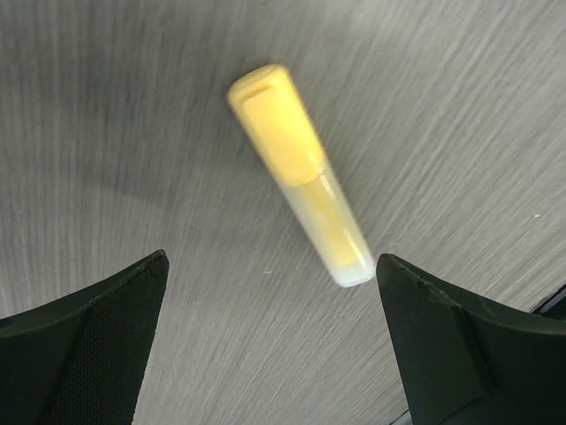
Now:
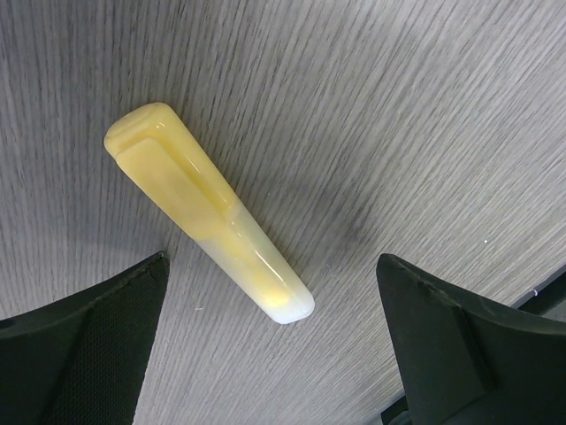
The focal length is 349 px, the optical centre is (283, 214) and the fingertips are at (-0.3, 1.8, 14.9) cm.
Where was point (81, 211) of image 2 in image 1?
[187, 164]
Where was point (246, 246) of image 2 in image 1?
[328, 200]
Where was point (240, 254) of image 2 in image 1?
[321, 207]
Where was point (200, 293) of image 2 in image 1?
[271, 255]
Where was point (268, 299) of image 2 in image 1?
[337, 257]
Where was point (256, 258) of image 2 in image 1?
[335, 213]
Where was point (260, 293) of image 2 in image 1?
[331, 250]
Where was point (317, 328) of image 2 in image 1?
[370, 302]
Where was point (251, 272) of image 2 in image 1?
[327, 227]
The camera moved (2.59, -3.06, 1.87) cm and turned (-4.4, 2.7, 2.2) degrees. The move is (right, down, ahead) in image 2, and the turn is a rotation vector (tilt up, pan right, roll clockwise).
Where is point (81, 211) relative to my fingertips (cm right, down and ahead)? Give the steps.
In image 1: (187, 164)
Lens distortion: small
With the camera's turn undone = (187, 164) rotated by (4.4, -2.7, -2.2) degrees = (165, 140)
Parallax in x = 165 - 81 = 84 px
Pixels from centre = 165 - 283 = -118 px
Depth = (focal length * move right - pixels from centre * move ahead) / parallax = (349 * 2.59 - (-118) * 1.87) / 84 = (903.91 - (-220.66)) / 84 = 1124.57 / 84 = 13.4 cm
Right of the camera = (x - centre x) * depth / focal length = (81 - 283) * 13.4 / 349 = -7.8 cm
Down from the camera = (y - centre y) * depth / focal length = (211 - 214) * 13.4 / 349 = -0.1 cm
From the fingertips = (right, down, depth) - fingertips = (-7.8, -0.1, 13.4) - (-0.3, 1.8, 14.9) = (-7.5, -1.9, -1.5) cm
Would the fingertips close on that exact spot? no
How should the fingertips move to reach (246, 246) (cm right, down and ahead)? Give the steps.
In image 1: (328, 200)
Lens distortion: small
With the camera's turn undone = (328, 200) rotated by (4.4, -2.7, -2.2) degrees = (311, 172)
Parallax in y = 172 - 246 = -74 px
Pixels from centre = 172 - 214 = -42 px
Depth = (focal length * move down - pixels from centre * move ahead) / parallax = (349 * (-3.06) - (-42) * 1.87) / (-74) = (-1067.94 - (-78.54)) / (-74) = -989.4 / (-74) = 13.4 cm
Right of the camera = (x - centre x) * depth / focal length = (246 - 283) * 13.4 / 349 = -1.4 cm
Down from the camera = (y - centre y) * depth / focal length = (246 - 214) * 13.4 / 349 = 1.2 cm
From the fingertips = (right, down, depth) - fingertips = (-1.4, 1.2, 13.4) - (-0.3, 1.8, 14.9) = (-1.1, -0.6, -1.5) cm
Would the fingertips close on that exact spot? maybe
